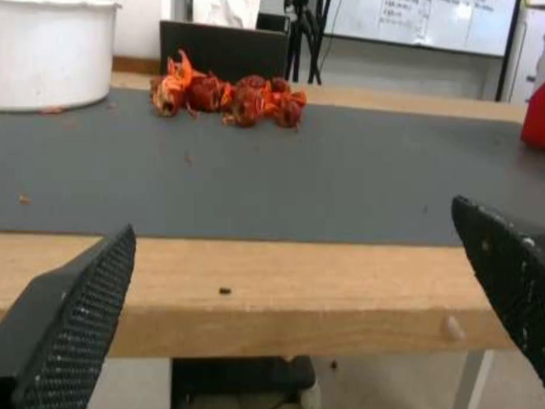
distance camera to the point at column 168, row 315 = 0.175 meters
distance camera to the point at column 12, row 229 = 0.209 meters
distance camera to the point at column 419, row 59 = 3.015 meters
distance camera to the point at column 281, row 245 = 0.231 meters
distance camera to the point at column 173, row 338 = 0.178 meters
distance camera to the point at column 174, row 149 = 0.354 meters
